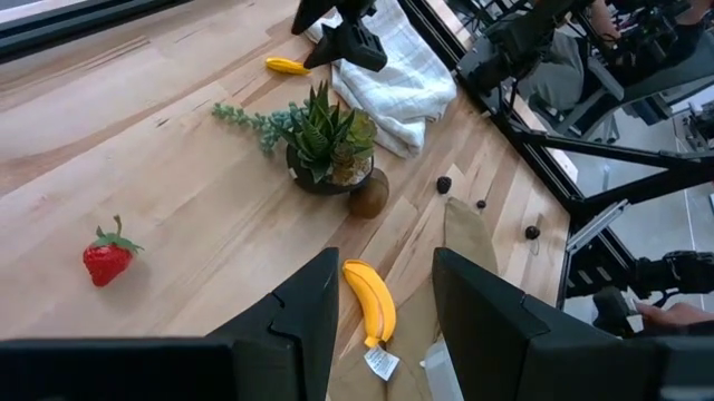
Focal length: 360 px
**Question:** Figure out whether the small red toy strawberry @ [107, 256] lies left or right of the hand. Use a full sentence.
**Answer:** To center on the small red toy strawberry @ [107, 256], the arm must translate left.

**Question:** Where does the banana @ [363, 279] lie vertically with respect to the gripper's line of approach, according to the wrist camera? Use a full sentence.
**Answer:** In the wrist view, the vertical jog that puts the tool tip in line with the banana @ [363, 279] is 6.4in down.

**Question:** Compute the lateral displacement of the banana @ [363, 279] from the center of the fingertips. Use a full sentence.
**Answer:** Compared with the fingertips, the banana @ [363, 279] sits off to the side by 0.3in to the left.

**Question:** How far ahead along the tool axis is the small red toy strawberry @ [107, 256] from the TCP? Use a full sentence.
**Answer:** Only counting the approach direction, the small red toy strawberry @ [107, 256] is forward of the fingertip plane by 5.9in.

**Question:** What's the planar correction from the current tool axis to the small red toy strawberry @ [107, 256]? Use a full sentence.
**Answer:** In the tool frame, pointing the fingers straight at the small red toy strawberry @ [107, 256] calls for a shift of 8.1in to the left and 3.1in down.

